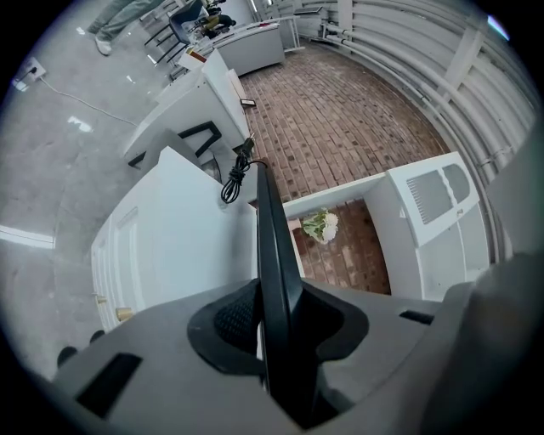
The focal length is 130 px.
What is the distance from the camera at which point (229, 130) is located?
25.16 inches

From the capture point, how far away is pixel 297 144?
821 millimetres

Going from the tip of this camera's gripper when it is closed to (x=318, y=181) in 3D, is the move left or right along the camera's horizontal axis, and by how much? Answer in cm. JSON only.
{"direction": "right", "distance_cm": 26.5}

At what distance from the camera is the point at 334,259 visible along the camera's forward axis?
63.0 cm

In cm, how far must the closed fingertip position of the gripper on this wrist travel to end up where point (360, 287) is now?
73.1

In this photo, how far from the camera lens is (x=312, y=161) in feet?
2.528

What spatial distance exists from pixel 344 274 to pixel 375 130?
1.062 m

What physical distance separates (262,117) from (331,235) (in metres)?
1.113

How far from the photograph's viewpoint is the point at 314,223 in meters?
0.525

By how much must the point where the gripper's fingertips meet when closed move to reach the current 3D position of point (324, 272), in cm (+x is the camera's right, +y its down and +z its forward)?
(26.6, 24.3, 51.8)

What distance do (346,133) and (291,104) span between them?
575 millimetres

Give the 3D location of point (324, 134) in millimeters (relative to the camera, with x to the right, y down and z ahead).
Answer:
(368, -594, 793)

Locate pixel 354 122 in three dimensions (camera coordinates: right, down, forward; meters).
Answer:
(0.636, -0.735, 0.763)

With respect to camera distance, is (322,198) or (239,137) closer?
(322,198)

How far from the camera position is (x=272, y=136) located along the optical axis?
885 millimetres

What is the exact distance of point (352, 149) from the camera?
728 mm

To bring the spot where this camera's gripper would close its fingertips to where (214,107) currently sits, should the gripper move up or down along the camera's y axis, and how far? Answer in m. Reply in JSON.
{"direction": "up", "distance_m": 0.592}

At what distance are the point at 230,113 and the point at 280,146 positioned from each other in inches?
16.23

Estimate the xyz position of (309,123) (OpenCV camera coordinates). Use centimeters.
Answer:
(28.3, -72.1, 84.0)

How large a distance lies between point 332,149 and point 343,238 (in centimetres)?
58.5

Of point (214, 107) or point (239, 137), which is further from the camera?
point (239, 137)

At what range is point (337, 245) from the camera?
2.105 feet

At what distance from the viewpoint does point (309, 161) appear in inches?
30.48

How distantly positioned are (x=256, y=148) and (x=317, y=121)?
52.8cm
